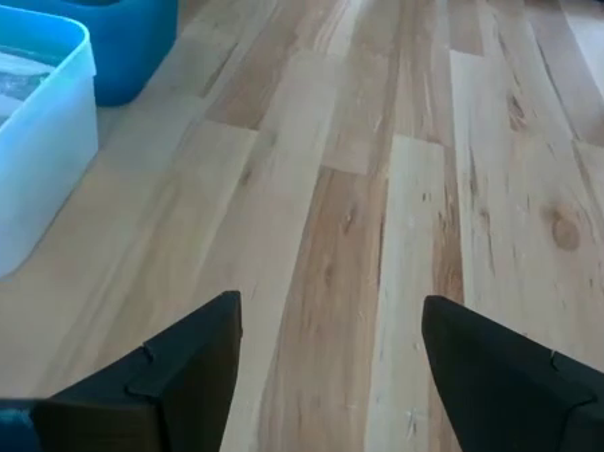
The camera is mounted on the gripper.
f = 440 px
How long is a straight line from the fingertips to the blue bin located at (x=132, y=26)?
22.6 centimeters

